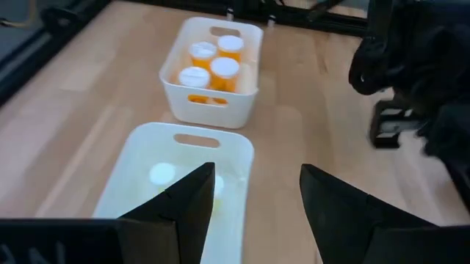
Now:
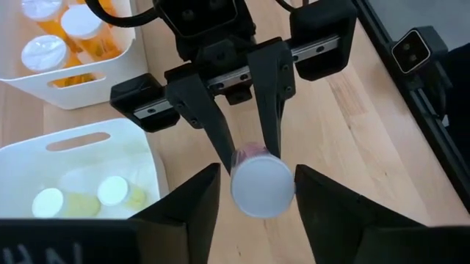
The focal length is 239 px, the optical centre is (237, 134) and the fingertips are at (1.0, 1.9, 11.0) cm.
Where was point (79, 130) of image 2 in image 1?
[202, 131]
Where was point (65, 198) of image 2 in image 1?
[175, 175]
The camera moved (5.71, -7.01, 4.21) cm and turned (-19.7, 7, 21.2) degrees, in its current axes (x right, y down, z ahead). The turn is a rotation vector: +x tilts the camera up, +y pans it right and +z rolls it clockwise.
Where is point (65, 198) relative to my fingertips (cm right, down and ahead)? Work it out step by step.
In image 1: (175, 175)
Lens distortion: small
Without the rotation = (175, 175) rotated by (19.7, -7, -21.2) degrees = (149, 120)
Shift in x = 149 - 65 = 84 px
Pixels from centre = 149 - 237 = -88 px
Depth = (focal length · move right - pixels from centre · move ahead) / shift = (239 · 5.71 - (-88) · 4.21) / 84 = (1364.69 - (-370.48)) / 84 = 1735.17 / 84 = 20.7 cm
Right of the camera ≈ -15.1 cm
Down from the camera ≈ 5.6 cm
Offset = (right, down, depth) - fingertips = (-15.1, 5.6, 20.7) - (1.0, 1.9, 11.0) = (-16.1, 3.7, 9.7) cm
Would the fingertips close on that exact spot? no
